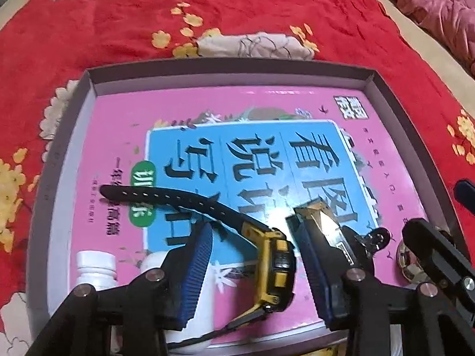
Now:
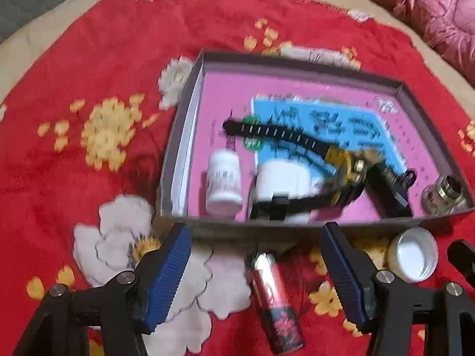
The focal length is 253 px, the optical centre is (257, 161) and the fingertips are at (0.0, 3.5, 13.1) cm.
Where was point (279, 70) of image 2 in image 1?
[192, 78]
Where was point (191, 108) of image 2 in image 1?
[69, 161]
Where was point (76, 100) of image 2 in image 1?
out of view
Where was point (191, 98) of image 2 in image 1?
[69, 145]
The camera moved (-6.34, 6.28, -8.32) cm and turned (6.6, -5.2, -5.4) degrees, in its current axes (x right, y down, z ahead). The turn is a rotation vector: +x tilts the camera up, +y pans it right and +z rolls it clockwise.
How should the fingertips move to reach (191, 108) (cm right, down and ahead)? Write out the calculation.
Match in image 1: (69, 161)
Lens distortion: too large to triangulate
Depth ≈ 24.7 cm
Right of the camera ≈ -6.7 cm
Down from the camera ≈ -5.4 cm
From the fingertips = (right, down, depth) - fingertips = (-6.7, -5.4, 24.7) - (0.0, 3.5, 13.1) = (-6.7, -8.9, 11.6) cm
Between the fingers? no
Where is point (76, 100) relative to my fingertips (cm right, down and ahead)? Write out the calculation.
Match in image 1: out of view, so can't triangulate
Depth ≈ 22.8 cm
Right of the camera ≈ -20.7 cm
Down from the camera ≈ -6.9 cm
From the fingertips = (right, down, depth) - fingertips = (-20.7, -6.9, 22.8) - (0.0, 3.5, 13.1) = (-20.7, -10.4, 9.7) cm
Between the fingers? no
